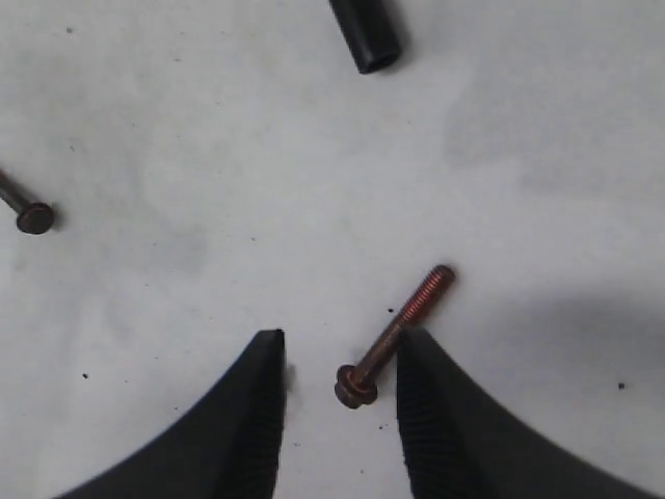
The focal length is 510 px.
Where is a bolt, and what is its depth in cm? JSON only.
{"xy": [356, 390], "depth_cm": 22.1}
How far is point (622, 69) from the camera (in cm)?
16.4
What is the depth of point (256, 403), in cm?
8.4
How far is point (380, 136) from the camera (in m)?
0.205
